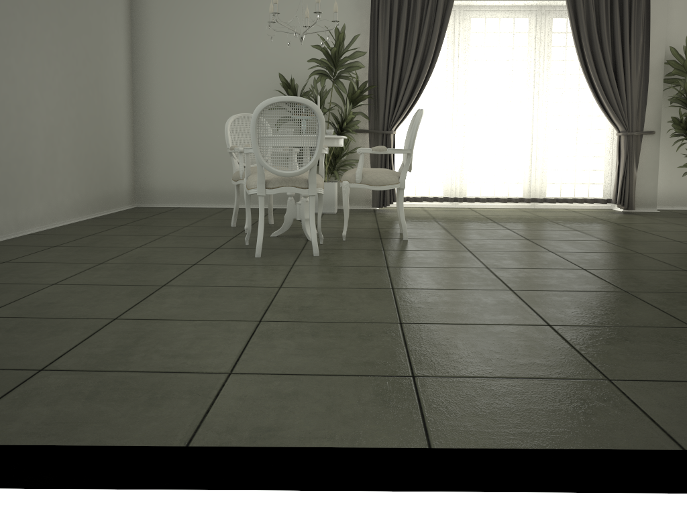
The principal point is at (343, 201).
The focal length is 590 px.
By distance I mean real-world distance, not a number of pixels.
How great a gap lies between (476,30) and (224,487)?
6472mm

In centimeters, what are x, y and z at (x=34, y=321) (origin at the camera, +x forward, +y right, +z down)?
(245, -128, 50)

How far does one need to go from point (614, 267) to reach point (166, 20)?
19.0 feet

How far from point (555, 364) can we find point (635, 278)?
1.67 meters

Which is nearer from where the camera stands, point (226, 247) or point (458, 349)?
point (458, 349)

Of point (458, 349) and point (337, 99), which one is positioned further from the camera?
point (337, 99)

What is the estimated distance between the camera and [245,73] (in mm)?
7196

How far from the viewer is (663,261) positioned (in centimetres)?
389

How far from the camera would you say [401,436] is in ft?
4.87

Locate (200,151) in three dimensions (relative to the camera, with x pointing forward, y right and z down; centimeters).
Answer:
(729, -176, -61)

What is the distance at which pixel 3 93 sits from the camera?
4635 mm

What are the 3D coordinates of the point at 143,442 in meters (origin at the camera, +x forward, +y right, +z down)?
(1.45, -0.49, 0.59)

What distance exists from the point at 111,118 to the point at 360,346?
540 cm

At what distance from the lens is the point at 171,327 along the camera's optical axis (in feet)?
7.81

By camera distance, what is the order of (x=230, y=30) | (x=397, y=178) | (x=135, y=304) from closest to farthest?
(x=135, y=304) → (x=397, y=178) → (x=230, y=30)

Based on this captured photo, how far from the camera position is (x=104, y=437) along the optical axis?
4.83ft

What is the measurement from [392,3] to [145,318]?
5.40 metres

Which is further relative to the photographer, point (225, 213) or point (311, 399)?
point (225, 213)

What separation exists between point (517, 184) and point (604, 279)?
387 centimetres

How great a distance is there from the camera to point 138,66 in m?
7.22

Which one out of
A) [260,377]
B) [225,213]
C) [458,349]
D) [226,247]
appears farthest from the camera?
[225,213]

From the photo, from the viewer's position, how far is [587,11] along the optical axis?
6.83 m

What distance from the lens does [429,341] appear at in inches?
87.7
